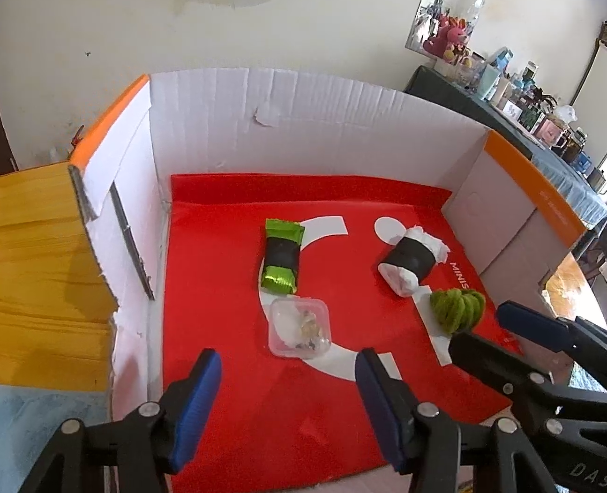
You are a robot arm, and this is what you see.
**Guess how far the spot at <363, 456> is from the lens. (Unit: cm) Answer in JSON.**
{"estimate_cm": 11.7}

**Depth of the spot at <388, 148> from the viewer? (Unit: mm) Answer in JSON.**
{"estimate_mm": 219}

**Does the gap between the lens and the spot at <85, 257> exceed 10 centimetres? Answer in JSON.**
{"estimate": true}

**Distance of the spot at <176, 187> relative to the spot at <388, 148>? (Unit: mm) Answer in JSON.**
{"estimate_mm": 168}

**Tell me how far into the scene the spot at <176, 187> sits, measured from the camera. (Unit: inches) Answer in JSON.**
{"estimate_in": 7.7}

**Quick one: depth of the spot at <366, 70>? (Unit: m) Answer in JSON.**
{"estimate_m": 1.004}

